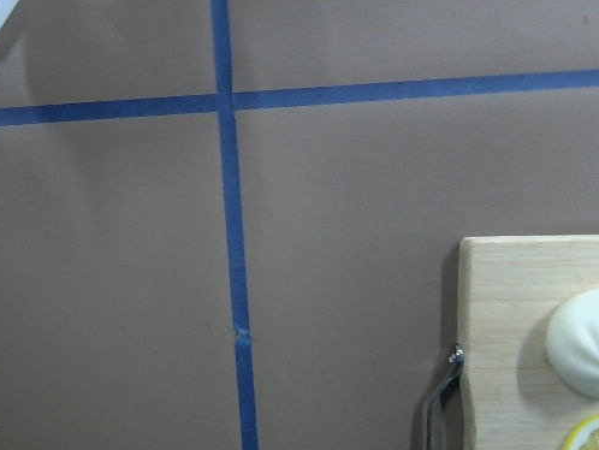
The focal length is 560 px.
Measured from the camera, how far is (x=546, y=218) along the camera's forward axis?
0.332 meters

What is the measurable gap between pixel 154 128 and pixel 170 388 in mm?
152

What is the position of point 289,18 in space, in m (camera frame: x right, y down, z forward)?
(-0.006, -0.116, 0.320)

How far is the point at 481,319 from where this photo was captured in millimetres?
318

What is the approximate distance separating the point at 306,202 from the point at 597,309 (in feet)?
0.537

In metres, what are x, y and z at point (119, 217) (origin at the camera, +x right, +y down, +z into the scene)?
(-0.104, -0.005, 0.319)

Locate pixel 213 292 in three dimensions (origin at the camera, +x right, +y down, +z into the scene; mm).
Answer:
(-50, 40, 324)

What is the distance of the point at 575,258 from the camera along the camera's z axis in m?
0.319

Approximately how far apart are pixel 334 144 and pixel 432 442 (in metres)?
0.186

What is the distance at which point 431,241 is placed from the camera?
329 mm

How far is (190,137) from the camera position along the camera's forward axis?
1.049 ft

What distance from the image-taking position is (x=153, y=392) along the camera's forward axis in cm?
32.4

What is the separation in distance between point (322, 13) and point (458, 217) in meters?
0.139

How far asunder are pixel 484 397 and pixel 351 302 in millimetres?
92

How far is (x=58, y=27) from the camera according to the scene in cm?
31.3

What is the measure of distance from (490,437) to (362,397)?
75mm

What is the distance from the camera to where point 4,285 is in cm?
31.7

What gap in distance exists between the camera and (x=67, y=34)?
0.314 m
